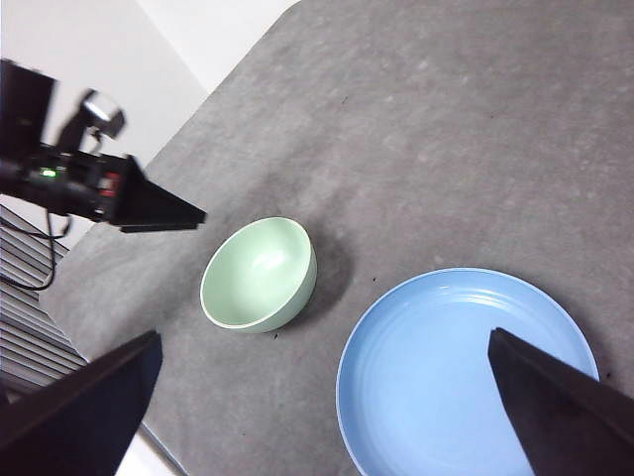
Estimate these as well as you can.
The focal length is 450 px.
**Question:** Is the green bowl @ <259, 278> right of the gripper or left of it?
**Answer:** left

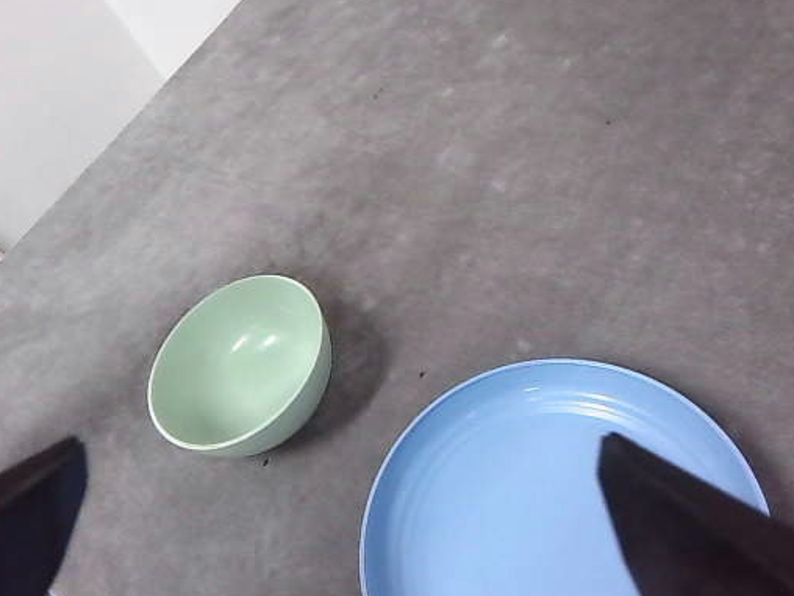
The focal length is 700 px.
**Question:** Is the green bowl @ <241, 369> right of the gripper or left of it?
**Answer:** left

